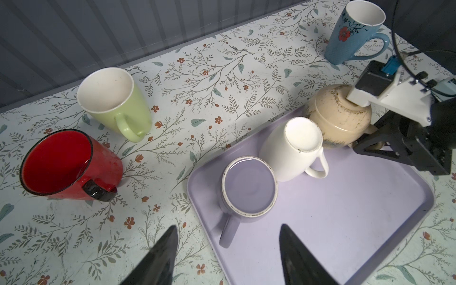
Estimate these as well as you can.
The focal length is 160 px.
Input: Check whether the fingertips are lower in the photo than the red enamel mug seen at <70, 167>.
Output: Yes.
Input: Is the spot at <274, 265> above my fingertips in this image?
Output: No.
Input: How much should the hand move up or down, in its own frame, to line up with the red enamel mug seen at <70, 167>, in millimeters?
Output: The up/down offset of the red enamel mug seen at <70, 167> from the tool axis, in the gripper's frame, is 68 millimeters down.
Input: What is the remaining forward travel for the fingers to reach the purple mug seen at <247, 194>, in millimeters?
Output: Roughly 93 millimeters.
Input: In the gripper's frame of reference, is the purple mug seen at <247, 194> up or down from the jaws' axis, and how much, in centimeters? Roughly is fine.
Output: The gripper's vertical error to the purple mug seen at <247, 194>, expressed in its own frame, is 6 centimeters down.
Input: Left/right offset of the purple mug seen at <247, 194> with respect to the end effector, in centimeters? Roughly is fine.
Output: That's 3 centimeters to the right.
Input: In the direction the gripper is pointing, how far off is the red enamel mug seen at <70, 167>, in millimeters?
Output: I'd say 164 millimeters.
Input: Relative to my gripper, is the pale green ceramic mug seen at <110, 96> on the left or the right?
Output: Left, judging by the image.
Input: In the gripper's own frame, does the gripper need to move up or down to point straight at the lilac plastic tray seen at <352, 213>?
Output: In the gripper's own frame, pointing straight at the lilac plastic tray seen at <352, 213> requires the gripper to move down.
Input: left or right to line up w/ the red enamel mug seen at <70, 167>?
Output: Confirmed: left.
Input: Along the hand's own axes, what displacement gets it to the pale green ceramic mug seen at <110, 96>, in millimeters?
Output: The gripper should go 209 millimeters to the left, 28 millimeters up and 233 millimeters forward.
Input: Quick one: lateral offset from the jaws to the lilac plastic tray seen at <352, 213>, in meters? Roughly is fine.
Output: Best guess: 0.22 meters to the right.
